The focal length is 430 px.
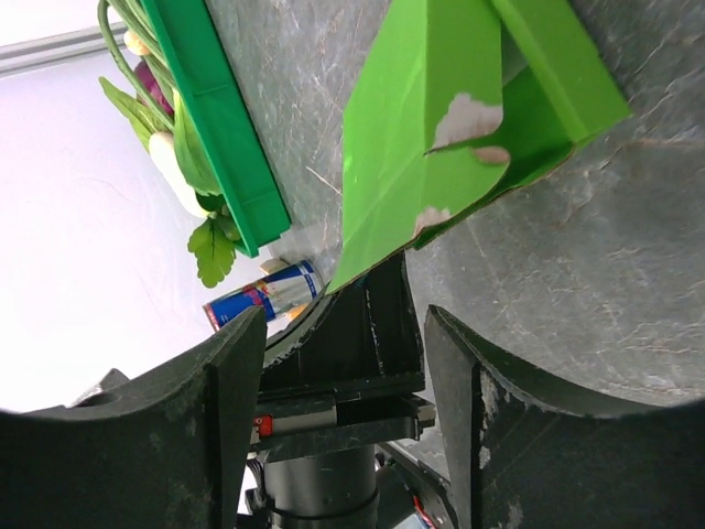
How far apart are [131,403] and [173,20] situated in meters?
0.475

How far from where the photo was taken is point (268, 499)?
0.204 meters

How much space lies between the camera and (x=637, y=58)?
4.81 inches

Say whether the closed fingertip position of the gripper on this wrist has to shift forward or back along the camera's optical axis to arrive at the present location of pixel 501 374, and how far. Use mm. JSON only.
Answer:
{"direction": "back", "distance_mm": 61}

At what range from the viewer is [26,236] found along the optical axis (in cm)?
65.7

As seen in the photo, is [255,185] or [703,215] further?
[255,185]

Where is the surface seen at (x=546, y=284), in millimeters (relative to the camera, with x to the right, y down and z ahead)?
(87, 9, 191)

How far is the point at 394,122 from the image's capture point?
14.8 cm

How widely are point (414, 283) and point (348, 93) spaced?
13.4 cm

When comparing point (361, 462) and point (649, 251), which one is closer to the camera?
point (649, 251)

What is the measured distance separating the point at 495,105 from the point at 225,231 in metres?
0.498

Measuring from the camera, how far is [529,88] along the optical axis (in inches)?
4.93

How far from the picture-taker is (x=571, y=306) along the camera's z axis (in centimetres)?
18.4

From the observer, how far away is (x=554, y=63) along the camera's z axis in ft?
0.384

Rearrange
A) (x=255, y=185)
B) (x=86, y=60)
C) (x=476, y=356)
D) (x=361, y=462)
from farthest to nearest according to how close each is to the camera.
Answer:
(x=86, y=60) > (x=255, y=185) > (x=361, y=462) > (x=476, y=356)

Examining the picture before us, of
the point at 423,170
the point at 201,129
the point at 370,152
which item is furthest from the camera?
the point at 201,129

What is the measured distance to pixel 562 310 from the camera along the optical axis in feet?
0.621

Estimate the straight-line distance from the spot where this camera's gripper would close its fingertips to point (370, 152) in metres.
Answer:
0.067

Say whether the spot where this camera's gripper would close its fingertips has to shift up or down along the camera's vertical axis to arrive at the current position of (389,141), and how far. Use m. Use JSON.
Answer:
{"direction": "up", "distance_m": 0.062}

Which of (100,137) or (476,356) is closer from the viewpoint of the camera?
(476,356)

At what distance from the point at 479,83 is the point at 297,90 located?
248 mm

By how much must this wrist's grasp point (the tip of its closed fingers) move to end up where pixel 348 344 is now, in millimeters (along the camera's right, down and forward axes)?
(1, 20, 58)

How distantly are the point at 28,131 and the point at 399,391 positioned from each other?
748 millimetres

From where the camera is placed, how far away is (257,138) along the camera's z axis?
1.603 ft

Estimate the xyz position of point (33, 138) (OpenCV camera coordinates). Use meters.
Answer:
(-0.497, -0.199, 0.667)

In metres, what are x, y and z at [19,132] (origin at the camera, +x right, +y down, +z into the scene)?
(-0.514, -0.205, 0.660)

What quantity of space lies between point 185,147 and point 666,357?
48.3 cm
